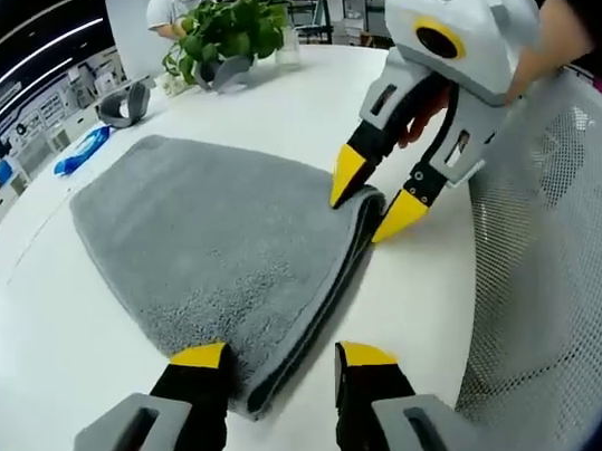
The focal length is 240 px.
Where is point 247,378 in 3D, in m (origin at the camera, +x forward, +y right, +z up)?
(0.095, -0.026, -0.074)

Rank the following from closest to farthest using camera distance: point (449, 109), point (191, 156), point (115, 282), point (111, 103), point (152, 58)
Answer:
point (449, 109) < point (115, 282) < point (191, 156) < point (111, 103) < point (152, 58)

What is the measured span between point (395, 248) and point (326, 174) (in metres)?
0.09

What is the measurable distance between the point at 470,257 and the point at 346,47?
157.6 cm

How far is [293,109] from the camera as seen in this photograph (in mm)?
349

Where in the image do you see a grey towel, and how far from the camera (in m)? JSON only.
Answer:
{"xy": [210, 245], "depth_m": 0.157}

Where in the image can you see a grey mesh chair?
(555, 267)

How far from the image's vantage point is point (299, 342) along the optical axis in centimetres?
11.1

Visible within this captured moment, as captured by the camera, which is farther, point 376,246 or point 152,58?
point 152,58

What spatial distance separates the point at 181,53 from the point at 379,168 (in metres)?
0.63

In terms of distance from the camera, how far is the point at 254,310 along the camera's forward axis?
12.2cm

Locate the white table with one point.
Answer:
(43, 334)

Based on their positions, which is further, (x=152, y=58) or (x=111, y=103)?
(x=152, y=58)

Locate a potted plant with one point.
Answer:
(230, 27)

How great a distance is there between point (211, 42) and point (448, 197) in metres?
0.62

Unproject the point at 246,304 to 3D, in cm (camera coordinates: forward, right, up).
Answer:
(12.5, -3.1, -4.4)

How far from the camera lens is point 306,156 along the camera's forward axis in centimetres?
24.7

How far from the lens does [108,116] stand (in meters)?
0.43

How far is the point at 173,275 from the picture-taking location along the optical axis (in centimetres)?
13.9

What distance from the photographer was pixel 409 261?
0.15 metres

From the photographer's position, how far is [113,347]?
0.11 m
